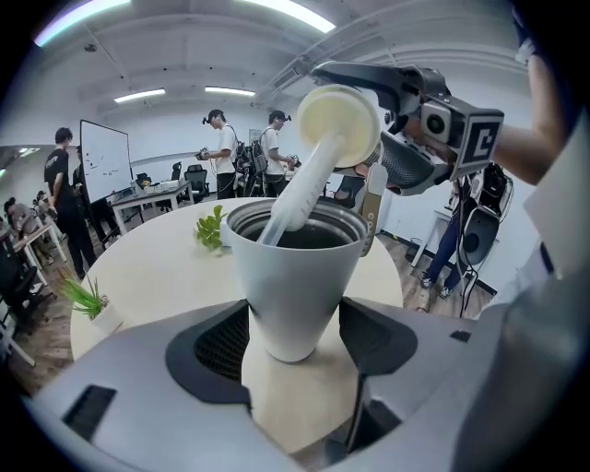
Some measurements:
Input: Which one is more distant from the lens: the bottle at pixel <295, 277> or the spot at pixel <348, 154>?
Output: Farther: the spot at pixel <348, 154>
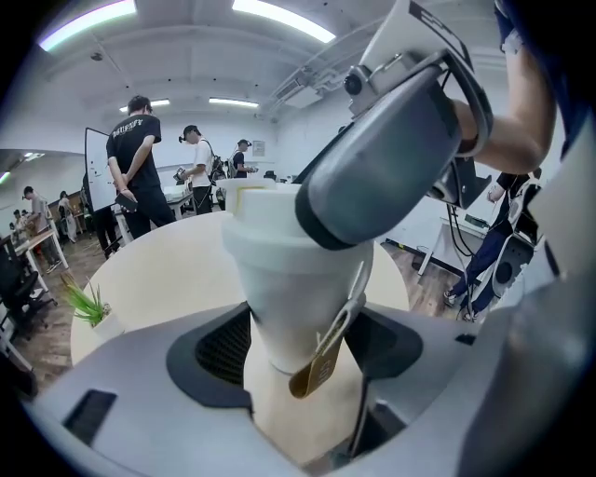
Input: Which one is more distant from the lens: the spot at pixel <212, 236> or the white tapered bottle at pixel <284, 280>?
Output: Farther: the spot at pixel <212, 236>
